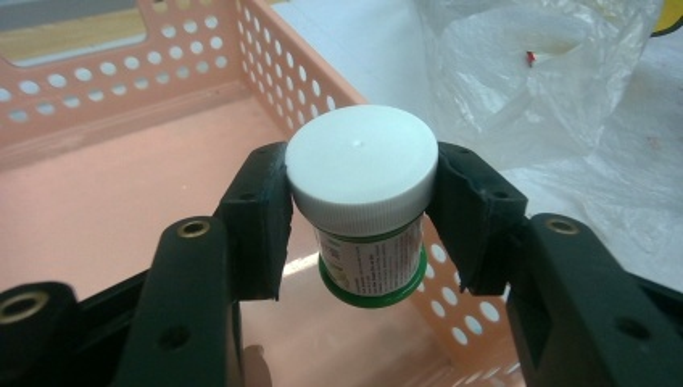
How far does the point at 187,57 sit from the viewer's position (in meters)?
0.26

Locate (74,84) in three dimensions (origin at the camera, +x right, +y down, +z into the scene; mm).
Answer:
(-176, -72, 229)

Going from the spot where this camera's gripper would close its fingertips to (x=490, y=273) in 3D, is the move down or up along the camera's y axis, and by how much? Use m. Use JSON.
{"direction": "down", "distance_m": 0.020}

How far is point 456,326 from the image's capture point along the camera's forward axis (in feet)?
0.52

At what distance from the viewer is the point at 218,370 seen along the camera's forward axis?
0.136ft

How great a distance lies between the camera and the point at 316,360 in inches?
6.70

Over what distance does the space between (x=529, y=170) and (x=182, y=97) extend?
0.27 meters

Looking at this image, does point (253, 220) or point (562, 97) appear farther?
point (562, 97)

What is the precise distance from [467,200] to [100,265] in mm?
202

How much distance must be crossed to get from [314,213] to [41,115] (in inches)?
9.85

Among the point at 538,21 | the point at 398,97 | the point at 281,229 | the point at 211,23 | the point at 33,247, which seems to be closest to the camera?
the point at 281,229

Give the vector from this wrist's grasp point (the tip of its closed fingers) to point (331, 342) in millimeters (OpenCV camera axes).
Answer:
(-10, 79, 68)

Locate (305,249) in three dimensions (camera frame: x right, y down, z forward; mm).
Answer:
(-21, 32, 205)

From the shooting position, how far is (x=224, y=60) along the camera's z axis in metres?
0.27

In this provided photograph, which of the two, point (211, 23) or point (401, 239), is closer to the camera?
point (401, 239)

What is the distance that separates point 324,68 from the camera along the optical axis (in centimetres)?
17.5

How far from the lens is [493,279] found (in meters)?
0.07

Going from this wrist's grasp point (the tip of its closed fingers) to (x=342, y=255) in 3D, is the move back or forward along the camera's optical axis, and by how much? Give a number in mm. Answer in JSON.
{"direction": "back", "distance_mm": 18}

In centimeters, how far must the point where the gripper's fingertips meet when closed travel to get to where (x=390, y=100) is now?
19.8

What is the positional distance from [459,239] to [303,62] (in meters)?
0.15

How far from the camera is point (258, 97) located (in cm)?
27.2

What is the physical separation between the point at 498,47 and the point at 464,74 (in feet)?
0.23

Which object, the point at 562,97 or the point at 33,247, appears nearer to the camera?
the point at 33,247

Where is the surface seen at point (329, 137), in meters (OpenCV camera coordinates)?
(-0.003, -0.014, 0.088)

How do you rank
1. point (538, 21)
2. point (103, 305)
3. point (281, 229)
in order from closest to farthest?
point (103, 305)
point (281, 229)
point (538, 21)

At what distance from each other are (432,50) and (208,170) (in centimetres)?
23.7

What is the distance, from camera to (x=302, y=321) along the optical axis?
0.18m
